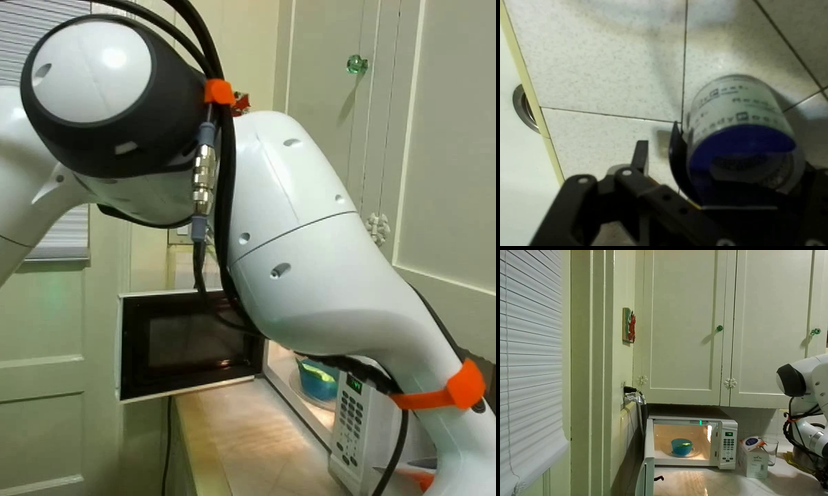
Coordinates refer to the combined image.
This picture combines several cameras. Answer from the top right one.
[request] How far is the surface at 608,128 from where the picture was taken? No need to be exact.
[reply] 7 inches
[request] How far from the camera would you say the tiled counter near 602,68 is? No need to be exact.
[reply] 6 inches
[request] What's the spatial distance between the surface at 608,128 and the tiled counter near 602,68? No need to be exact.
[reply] 2 inches
